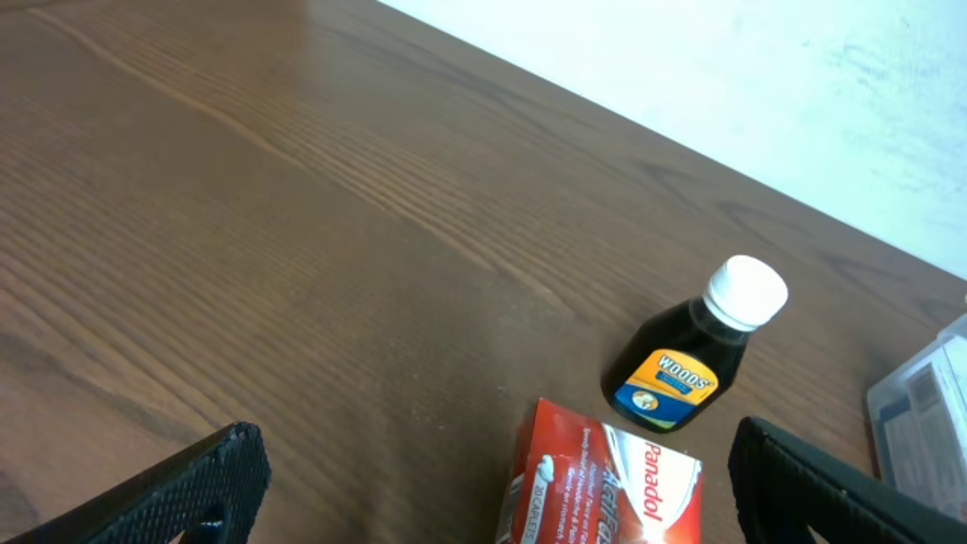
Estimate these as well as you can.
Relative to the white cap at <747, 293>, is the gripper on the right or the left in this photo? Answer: Left.
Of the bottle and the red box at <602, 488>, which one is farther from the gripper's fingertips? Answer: The bottle.
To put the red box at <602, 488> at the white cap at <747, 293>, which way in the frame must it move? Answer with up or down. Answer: Up.
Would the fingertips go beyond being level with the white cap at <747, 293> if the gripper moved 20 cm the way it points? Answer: Yes.
